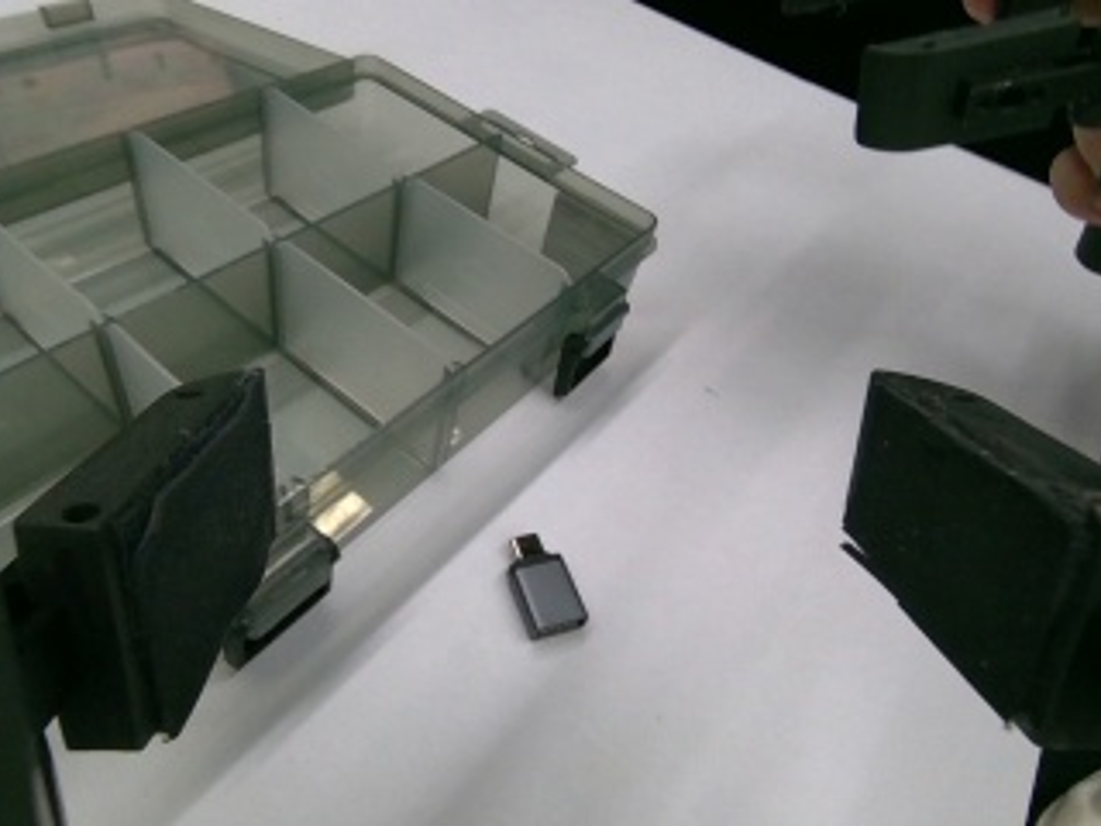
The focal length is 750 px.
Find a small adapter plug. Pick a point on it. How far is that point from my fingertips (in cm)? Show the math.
Where the fingertips would meet: pixel (579, 463), depth: about 11.4 cm
Small adapter plug: pixel (545, 597), depth: about 18.1 cm
Forward = object depth - fingertip depth = 18.1 - 11.4 = 6.7 cm
Right of the fingertips: about -0.3 cm
Down from the fingertips: about 3.7 cm
Distance = sqrt(forward^2 + right^2 + down^2) = sqrt(6.7^2 + (-0.3)^2 + 3.7^2) = 7.7 cm
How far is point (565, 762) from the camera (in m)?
0.164
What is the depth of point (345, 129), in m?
0.287
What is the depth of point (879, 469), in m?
0.090
